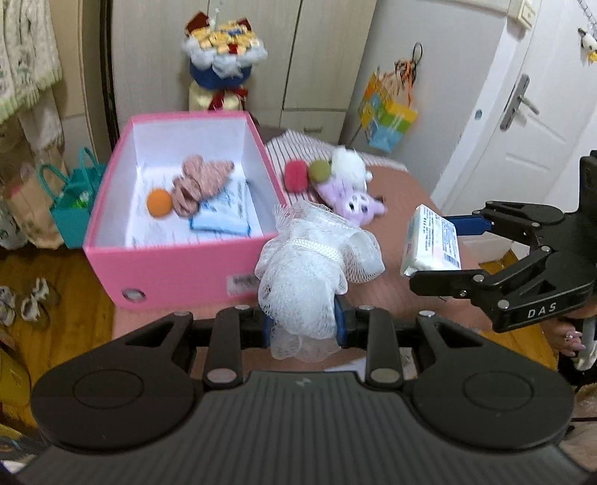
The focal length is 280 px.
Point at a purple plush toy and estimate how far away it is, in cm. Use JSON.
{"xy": [355, 206], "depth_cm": 43.6}
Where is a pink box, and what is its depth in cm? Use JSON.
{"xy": [144, 261], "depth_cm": 21.9}
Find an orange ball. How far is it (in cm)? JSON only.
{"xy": [158, 199], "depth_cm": 35.9}
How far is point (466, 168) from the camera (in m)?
0.824
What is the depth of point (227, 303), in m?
0.308
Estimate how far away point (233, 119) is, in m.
0.434
